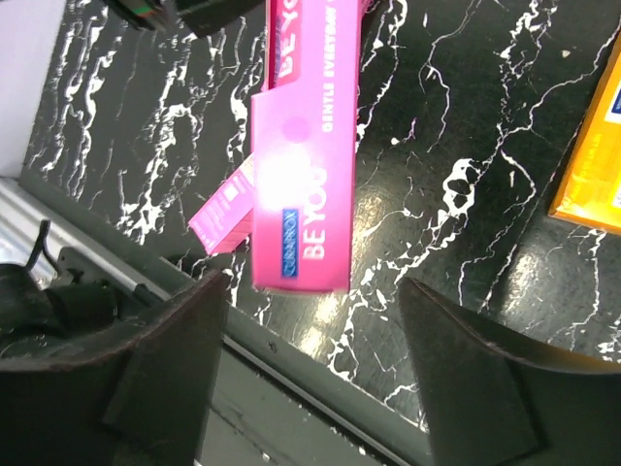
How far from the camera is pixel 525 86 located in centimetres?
26.5

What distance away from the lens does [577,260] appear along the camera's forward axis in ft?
0.824

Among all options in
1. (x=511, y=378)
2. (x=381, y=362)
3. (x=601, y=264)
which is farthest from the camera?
(x=381, y=362)

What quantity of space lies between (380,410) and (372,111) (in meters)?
0.245

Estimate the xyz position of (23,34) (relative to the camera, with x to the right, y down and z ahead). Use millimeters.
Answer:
(-392, -273, 508)

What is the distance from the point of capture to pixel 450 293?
28.5 centimetres

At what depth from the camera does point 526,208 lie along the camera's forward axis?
10.39 inches

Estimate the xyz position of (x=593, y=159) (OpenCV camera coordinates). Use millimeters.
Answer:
(160, -44, 215)

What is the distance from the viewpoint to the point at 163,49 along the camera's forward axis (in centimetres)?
40.9

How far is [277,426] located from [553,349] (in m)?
0.314

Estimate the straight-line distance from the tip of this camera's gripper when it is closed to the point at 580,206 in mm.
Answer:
174

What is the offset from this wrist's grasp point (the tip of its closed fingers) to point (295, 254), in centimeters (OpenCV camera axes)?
(-0.4, -1.4, -2.6)

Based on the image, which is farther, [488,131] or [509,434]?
[488,131]

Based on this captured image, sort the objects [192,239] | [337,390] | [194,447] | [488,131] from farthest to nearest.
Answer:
[192,239]
[337,390]
[488,131]
[194,447]

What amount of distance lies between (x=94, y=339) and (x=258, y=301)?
272mm

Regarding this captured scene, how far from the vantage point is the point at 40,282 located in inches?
18.97

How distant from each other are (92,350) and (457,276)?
0.256 meters

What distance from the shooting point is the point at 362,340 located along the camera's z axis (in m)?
0.314

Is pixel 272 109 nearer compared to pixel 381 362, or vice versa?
pixel 272 109

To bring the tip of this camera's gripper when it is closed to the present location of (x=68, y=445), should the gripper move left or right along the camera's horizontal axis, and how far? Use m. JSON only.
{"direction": "left", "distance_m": 0.038}

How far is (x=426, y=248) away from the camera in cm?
29.3

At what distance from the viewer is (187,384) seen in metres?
0.111

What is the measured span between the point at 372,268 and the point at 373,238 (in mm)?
25

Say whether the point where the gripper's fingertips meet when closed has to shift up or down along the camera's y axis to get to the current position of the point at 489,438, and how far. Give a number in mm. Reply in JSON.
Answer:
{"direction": "down", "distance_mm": 21}

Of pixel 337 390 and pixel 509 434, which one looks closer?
pixel 509 434

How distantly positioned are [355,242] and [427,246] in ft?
0.190

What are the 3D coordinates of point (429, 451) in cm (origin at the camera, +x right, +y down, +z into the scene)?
(9.1, 16.9, 29.6)
